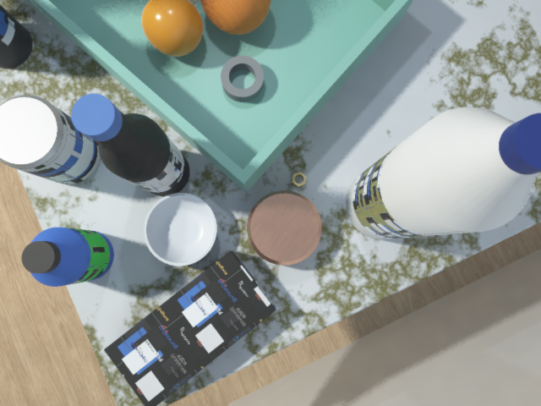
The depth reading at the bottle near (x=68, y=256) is 42.7 cm.
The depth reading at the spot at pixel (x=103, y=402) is 109.1 cm.
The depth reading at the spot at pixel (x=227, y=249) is 53.0 cm.
